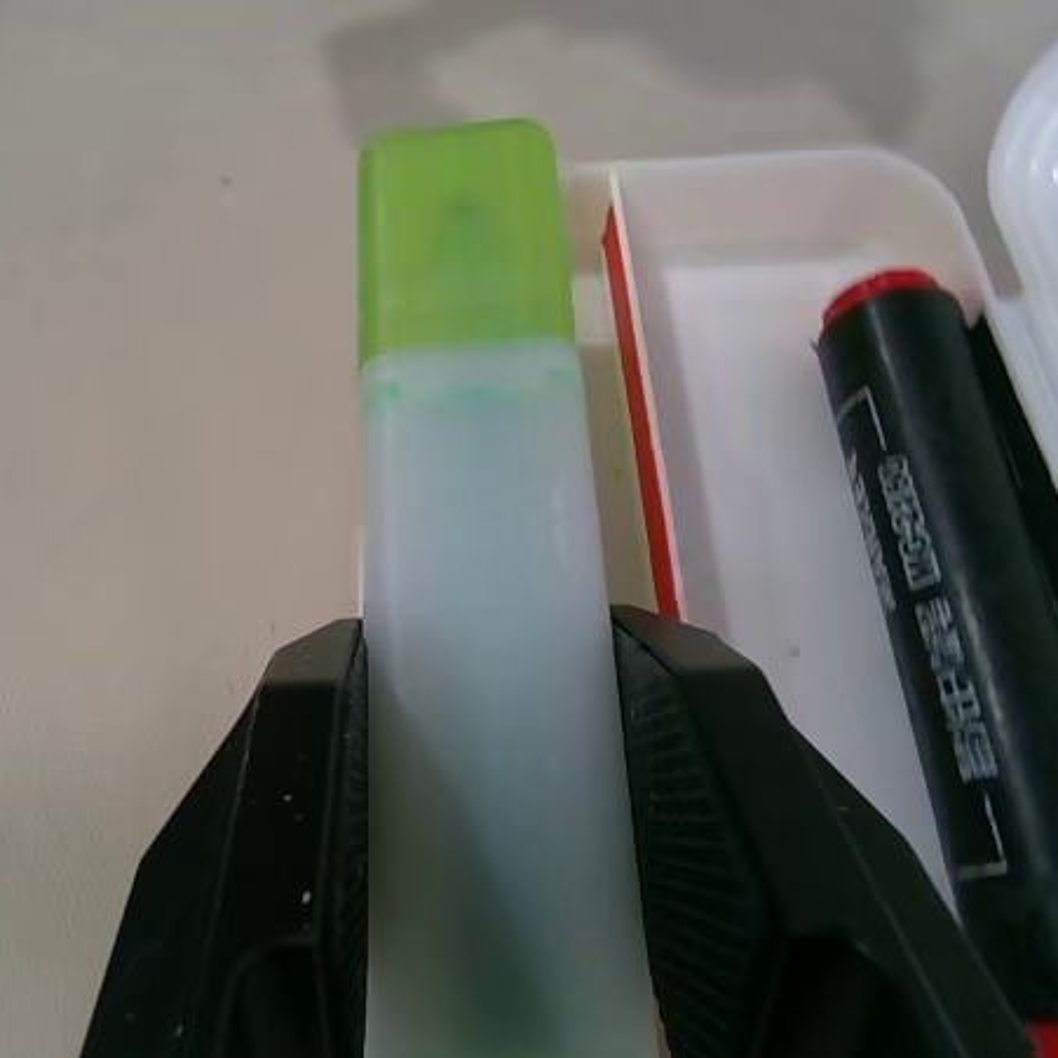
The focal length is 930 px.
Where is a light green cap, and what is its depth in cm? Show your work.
Position in the image: (463, 263)
Endpoints: (358, 248), (564, 229)
Apparent size = √((564 − 358)² + (248 − 229)²) = 207 px
True size ≈ 2.4 cm
Distance from the camera = focal length × true size / apparent size = 930 × 2.4 / 207 = 10.8 cm
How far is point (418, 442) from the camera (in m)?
0.097
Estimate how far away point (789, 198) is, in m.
0.140
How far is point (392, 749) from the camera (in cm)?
8.3
